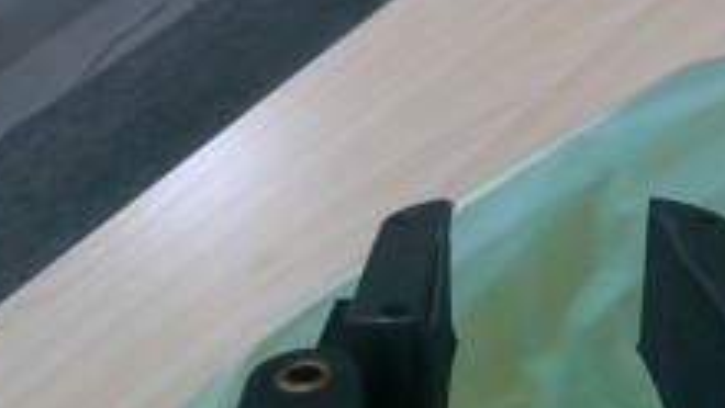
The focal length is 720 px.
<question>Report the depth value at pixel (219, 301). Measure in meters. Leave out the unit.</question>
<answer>0.341</answer>
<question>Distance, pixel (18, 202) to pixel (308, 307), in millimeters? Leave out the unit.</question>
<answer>1208</answer>
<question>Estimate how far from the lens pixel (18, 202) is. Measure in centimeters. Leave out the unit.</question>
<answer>138.4</answer>
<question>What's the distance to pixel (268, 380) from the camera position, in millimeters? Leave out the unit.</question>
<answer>70</answer>
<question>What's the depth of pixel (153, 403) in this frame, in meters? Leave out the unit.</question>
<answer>0.323</answer>
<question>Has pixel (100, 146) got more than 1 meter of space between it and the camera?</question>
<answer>yes</answer>
